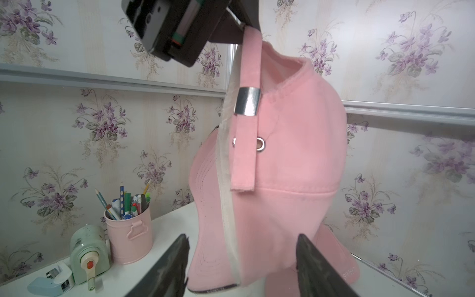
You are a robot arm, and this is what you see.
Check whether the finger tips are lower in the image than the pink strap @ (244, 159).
Yes.
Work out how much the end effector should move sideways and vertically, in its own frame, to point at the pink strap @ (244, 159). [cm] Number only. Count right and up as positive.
[0.3, 2.5]
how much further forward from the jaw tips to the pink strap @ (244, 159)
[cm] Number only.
4.5
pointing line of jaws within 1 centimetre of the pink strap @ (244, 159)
No.
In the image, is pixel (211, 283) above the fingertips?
No.
